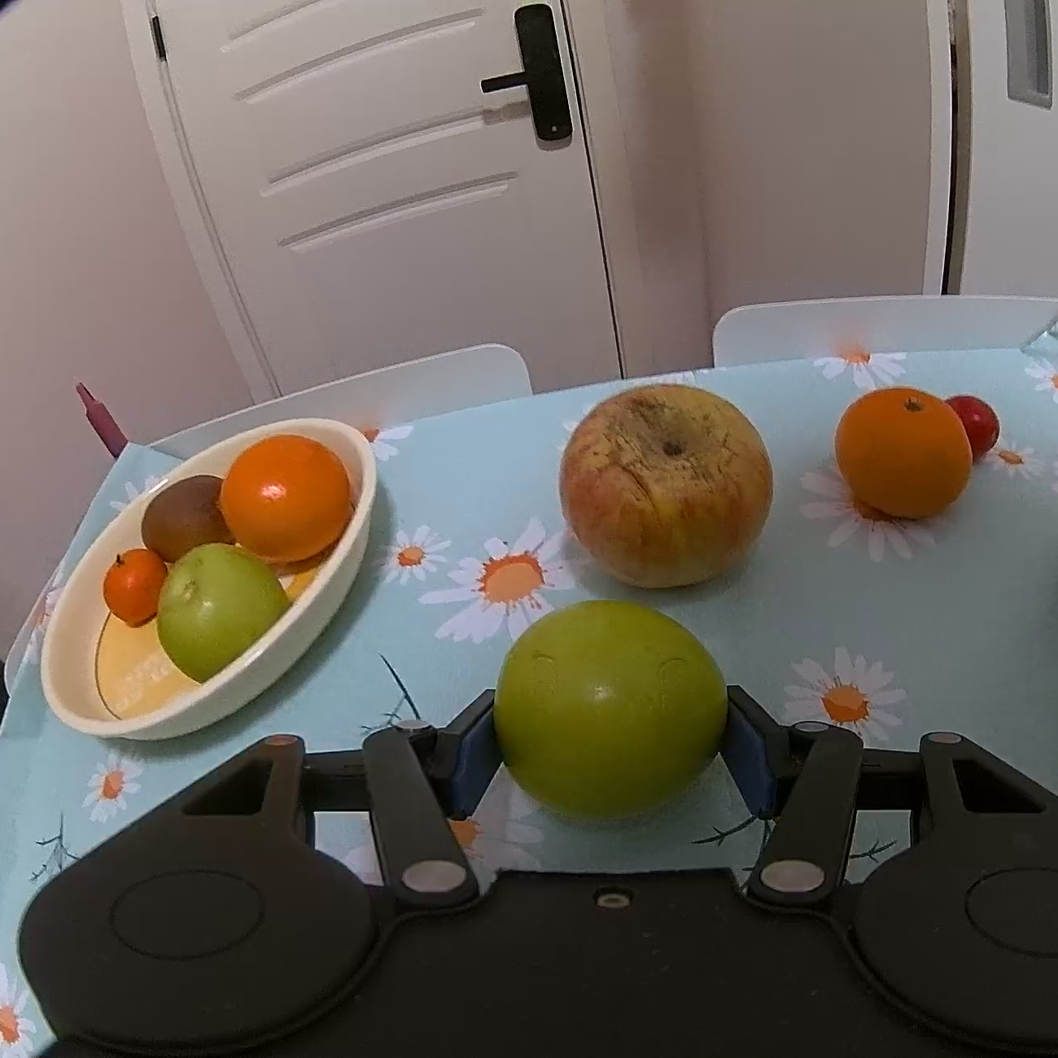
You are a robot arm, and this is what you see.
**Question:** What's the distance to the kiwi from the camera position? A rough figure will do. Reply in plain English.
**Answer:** The depth of the kiwi is 25 centimeters.

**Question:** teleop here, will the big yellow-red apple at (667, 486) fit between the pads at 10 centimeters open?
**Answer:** Yes

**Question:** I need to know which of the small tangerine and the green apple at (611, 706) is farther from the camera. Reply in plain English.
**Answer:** Between the small tangerine and the green apple at (611, 706), the object deeper in the scene is the small tangerine.

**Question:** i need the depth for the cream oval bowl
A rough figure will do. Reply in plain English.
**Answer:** The distance from the camera to the cream oval bowl is 20 centimeters.

